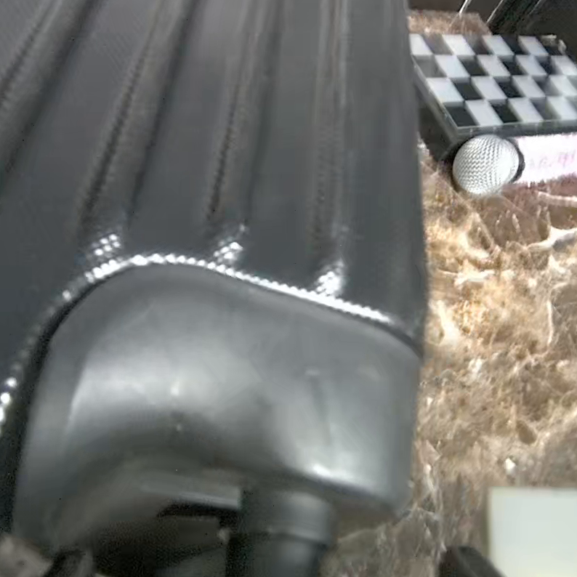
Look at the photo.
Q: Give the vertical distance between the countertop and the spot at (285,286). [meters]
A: about 0.206 m
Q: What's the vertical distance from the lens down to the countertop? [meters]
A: about 0.286 m
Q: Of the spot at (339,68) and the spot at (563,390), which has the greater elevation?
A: the spot at (339,68)
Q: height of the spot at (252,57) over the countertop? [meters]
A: about 0.208 m
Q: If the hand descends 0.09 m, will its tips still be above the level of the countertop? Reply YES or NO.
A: YES
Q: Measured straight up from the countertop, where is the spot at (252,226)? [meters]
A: about 0.207 m
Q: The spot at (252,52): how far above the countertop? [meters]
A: about 0.208 m
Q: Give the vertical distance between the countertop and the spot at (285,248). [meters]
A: about 0.207 m
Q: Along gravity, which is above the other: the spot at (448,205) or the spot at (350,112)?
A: the spot at (350,112)
